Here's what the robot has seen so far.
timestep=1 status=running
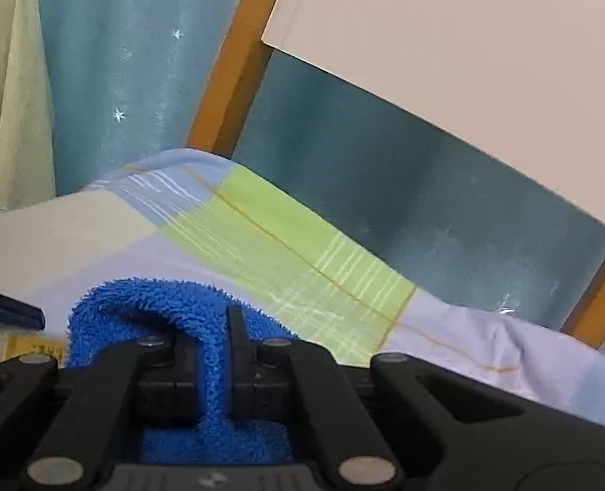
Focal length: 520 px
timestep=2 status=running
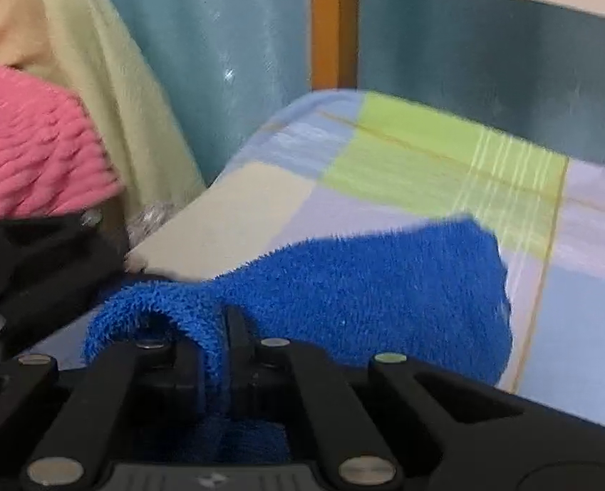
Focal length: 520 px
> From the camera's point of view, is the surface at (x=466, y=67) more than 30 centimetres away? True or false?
true
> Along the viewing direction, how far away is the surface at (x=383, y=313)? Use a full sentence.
The camera depth at the surface at (x=383, y=313) is 14.9 centimetres.
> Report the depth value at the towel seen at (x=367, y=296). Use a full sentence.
From the lens, the towel seen at (x=367, y=296) is about 15.0 centimetres away.
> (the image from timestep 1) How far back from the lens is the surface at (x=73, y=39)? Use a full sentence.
The camera sees the surface at (x=73, y=39) at a depth of 62.7 centimetres.
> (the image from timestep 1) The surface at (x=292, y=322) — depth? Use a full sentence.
Along the camera's viewing axis, the surface at (x=292, y=322) is 33.4 centimetres out.
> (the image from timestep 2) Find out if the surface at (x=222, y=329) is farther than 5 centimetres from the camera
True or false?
true
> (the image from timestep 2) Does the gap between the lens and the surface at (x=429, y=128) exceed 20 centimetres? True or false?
true
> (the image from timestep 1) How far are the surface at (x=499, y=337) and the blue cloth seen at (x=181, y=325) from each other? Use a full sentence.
Going straight from the surface at (x=499, y=337) to the blue cloth seen at (x=181, y=325) covers 31.2 centimetres.
